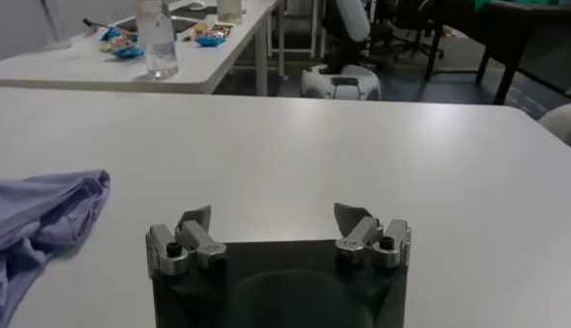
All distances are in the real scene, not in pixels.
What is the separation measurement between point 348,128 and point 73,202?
0.377 m

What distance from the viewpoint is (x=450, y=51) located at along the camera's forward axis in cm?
359.0

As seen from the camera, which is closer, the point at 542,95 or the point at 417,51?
the point at 542,95

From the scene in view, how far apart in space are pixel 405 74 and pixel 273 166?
3.096 m

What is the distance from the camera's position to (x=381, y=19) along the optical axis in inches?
135.94

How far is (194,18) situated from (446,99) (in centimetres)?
215.6

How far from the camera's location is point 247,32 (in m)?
1.104

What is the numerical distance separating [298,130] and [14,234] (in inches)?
14.12

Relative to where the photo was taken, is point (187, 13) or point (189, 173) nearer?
point (189, 173)

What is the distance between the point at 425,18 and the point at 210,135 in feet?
11.162

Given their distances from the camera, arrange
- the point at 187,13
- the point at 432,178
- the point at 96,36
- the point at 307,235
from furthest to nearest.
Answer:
the point at 187,13 → the point at 96,36 → the point at 432,178 → the point at 307,235

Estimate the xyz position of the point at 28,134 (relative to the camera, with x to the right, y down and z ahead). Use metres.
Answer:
(-0.396, -0.045, 0.487)

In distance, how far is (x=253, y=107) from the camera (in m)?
0.569

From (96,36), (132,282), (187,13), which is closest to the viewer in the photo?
(132,282)

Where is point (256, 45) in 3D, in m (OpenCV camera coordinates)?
(-0.157, -0.646, 1.751)

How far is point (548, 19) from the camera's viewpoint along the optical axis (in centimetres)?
169.9

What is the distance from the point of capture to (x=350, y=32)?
6.847 feet

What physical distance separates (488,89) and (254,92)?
203.7 centimetres

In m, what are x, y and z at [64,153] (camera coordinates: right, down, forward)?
(-0.307, -0.015, 0.441)

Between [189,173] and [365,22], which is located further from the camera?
[365,22]

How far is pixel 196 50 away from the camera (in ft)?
2.986

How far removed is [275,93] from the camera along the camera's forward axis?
2735mm

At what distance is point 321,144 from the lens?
46.5 cm
